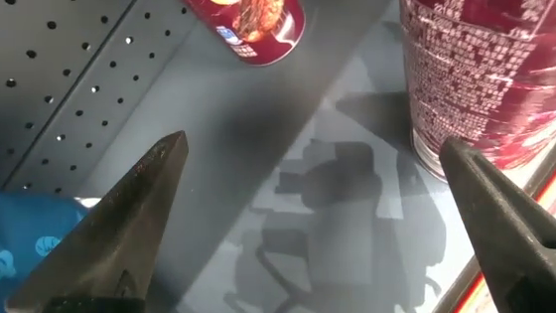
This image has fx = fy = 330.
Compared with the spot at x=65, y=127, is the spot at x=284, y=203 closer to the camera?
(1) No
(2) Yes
2

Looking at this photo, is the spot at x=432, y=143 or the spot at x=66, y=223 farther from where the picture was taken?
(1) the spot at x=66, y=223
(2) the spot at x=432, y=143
1

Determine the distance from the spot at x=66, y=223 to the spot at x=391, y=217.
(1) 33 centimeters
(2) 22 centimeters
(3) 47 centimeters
2

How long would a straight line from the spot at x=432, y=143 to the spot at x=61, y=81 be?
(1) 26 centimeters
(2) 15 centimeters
1

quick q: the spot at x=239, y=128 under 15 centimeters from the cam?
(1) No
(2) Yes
1

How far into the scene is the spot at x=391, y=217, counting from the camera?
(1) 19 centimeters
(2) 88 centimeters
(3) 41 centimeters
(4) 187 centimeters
1

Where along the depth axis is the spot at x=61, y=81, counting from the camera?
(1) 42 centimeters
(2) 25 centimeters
2

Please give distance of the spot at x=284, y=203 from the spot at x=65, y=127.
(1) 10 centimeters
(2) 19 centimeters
2

